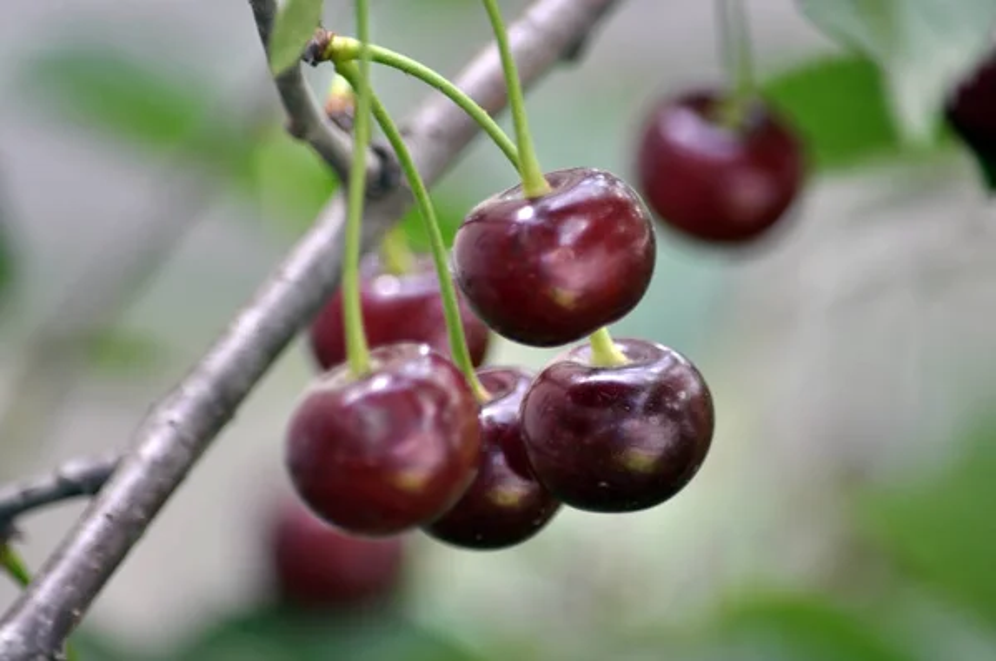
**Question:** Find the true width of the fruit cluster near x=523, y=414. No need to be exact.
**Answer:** Approx. 43 mm.

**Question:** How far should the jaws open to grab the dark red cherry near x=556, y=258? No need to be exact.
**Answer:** Approx. 21 mm.

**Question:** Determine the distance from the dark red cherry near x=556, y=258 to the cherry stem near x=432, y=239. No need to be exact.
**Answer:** Approx. 16 mm.

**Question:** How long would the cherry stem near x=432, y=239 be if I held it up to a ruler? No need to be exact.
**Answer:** Approx. 38 mm.

